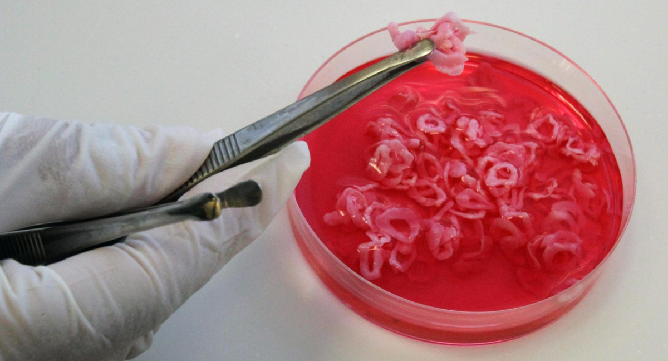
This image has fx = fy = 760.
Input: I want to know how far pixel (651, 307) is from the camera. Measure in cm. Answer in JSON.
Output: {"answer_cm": 20.4}
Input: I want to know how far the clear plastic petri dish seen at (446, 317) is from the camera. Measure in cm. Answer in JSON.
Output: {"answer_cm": 18.6}
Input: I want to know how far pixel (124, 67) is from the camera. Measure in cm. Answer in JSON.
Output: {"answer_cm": 23.7}
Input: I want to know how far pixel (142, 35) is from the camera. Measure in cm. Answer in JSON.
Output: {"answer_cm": 24.3}
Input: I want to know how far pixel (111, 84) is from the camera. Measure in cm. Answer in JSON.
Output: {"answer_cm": 23.3}
